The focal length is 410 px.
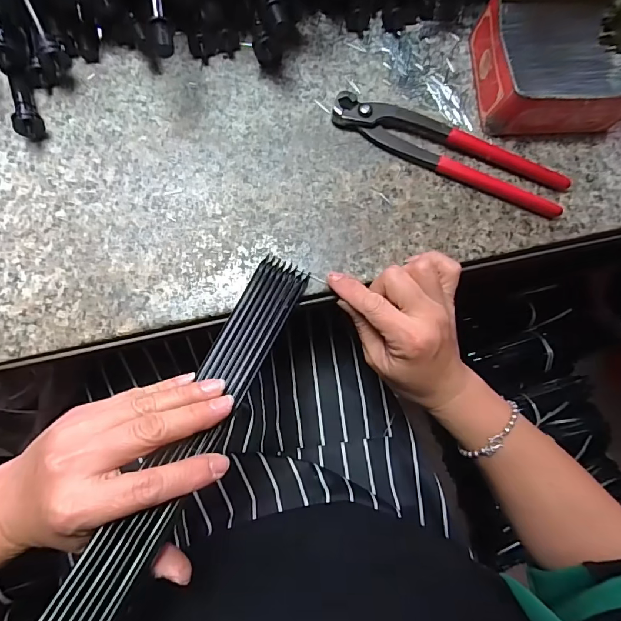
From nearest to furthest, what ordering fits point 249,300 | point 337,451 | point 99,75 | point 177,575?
point 177,575 < point 249,300 < point 99,75 < point 337,451

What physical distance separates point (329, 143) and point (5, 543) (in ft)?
1.116

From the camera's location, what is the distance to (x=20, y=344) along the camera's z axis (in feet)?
0.931

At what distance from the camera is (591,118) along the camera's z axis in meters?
0.333

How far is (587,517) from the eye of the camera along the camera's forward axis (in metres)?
0.295

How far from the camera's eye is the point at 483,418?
31.1 centimetres

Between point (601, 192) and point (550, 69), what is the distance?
107mm

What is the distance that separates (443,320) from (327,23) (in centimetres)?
26.4

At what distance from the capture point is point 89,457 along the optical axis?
0.206m

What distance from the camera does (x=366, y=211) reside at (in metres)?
0.321

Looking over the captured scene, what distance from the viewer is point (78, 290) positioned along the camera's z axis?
0.959ft

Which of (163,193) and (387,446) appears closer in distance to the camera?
(163,193)

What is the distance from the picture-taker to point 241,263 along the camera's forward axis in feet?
1.005

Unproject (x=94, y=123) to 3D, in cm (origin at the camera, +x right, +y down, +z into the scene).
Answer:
(-16.6, -14.4, 31.1)

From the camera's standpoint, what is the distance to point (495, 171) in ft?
1.104

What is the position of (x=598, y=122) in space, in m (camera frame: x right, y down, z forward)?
(0.234, -0.153, 0.335)

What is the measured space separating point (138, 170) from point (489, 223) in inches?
10.96

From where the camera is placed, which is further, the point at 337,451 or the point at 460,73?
the point at 337,451

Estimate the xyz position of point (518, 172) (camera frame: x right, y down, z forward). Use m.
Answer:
(0.169, -0.112, 0.334)

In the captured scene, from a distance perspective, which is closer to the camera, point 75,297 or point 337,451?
point 75,297

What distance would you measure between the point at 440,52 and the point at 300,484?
408mm

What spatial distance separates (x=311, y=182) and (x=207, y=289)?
0.117m

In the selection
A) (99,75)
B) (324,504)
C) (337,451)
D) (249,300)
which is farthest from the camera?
(337,451)
